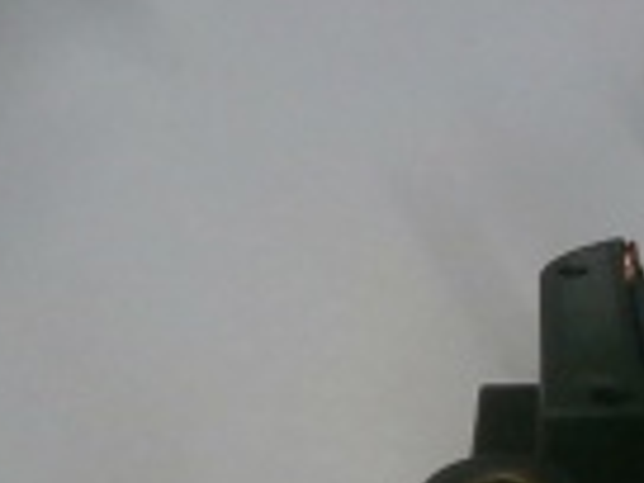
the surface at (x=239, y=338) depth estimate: 267 mm
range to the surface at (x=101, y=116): 315 mm
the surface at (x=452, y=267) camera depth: 270 mm
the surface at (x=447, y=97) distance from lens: 303 mm
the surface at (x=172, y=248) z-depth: 285 mm
